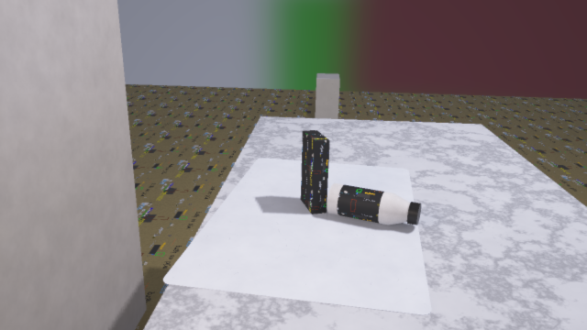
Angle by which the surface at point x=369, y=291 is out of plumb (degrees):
90
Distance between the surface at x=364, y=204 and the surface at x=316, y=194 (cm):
7.1
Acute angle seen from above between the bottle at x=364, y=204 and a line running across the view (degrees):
24
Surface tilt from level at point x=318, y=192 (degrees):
90
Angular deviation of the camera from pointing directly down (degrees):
71
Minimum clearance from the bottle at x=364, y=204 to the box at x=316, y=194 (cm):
0.6
